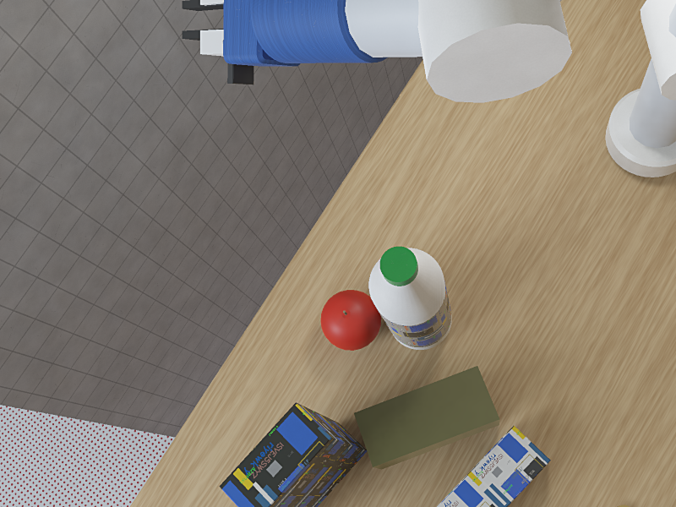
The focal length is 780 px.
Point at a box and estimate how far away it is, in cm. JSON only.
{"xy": [294, 462], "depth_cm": 60.9}
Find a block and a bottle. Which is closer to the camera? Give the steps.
Block: at (427, 418), depth ≈ 72.3 cm
Bottle: at (411, 297), depth ≈ 65.0 cm
Comparison: 65.0 < 72.3
Closer: bottle
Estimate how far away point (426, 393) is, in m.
0.730
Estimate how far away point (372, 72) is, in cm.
161.4
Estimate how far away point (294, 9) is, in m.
0.436
